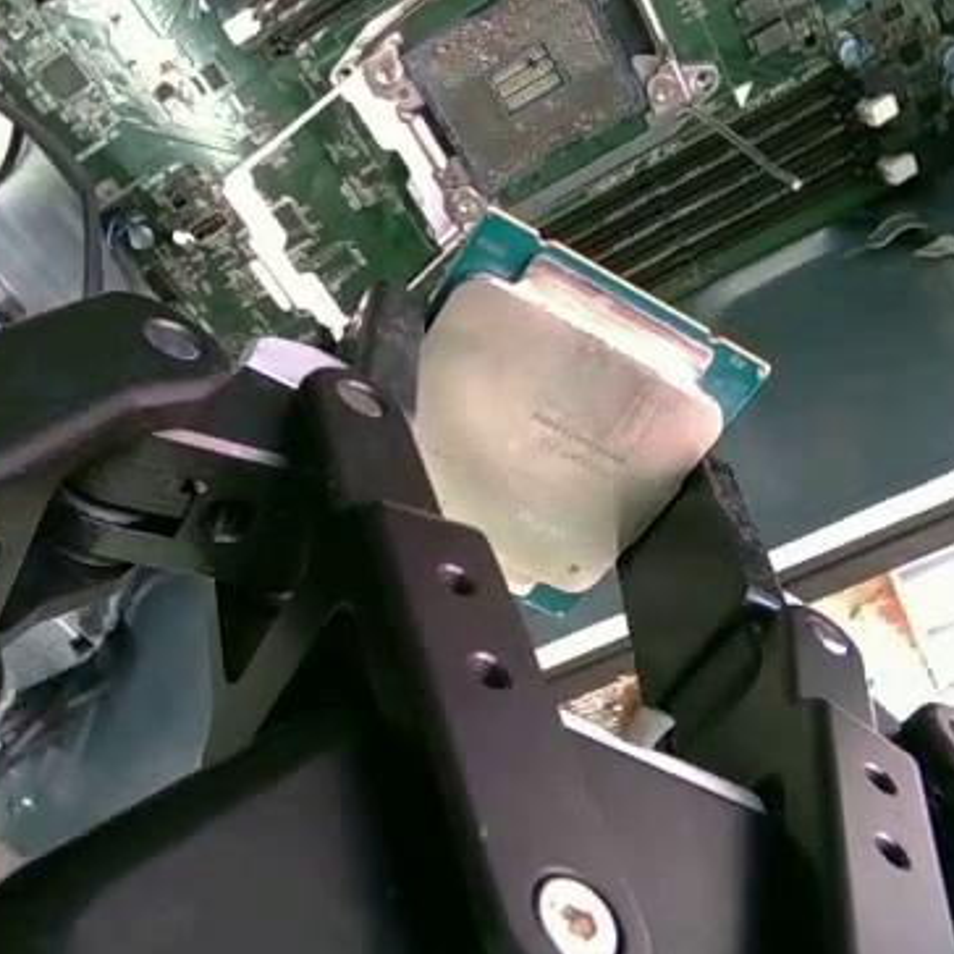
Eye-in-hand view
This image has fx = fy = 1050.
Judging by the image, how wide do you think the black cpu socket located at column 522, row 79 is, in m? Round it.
Close to 0.06 m.
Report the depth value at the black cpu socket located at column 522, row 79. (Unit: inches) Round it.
12 in.
